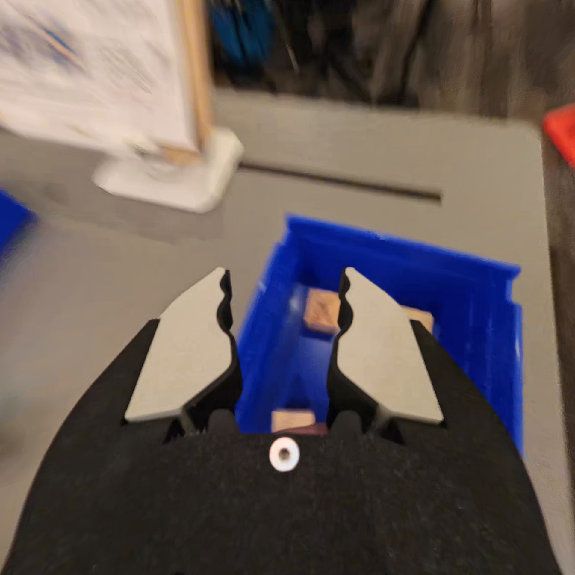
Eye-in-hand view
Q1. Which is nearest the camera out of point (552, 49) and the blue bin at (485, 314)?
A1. The blue bin at (485, 314).

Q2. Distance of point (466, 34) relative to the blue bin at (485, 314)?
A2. 2393 mm.

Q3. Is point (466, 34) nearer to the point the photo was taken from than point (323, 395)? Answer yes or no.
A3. No.

